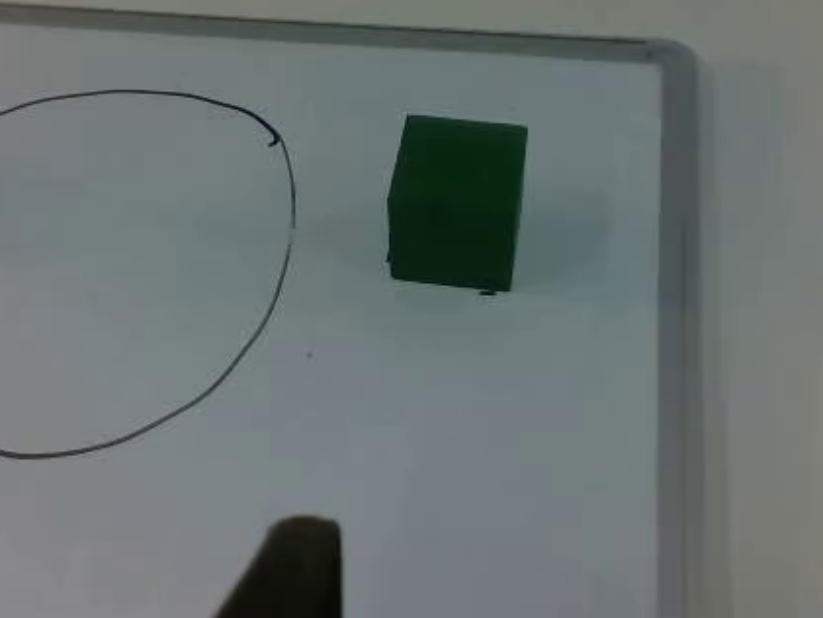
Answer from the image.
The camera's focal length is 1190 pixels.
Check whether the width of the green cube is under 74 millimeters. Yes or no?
yes
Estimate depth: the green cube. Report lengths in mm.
446
